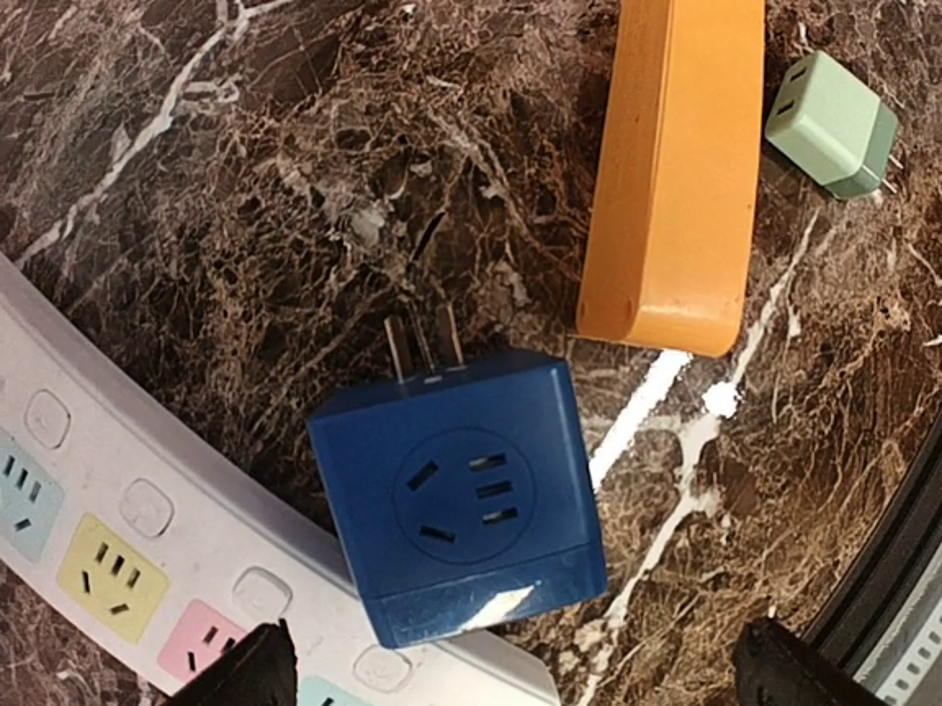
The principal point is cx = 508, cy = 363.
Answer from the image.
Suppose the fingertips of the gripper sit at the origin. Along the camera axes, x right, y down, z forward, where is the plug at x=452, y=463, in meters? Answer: [-0.015, -0.033, 0.025]
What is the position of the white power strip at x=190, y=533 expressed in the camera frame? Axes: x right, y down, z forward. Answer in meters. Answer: [-0.090, 0.048, 0.136]
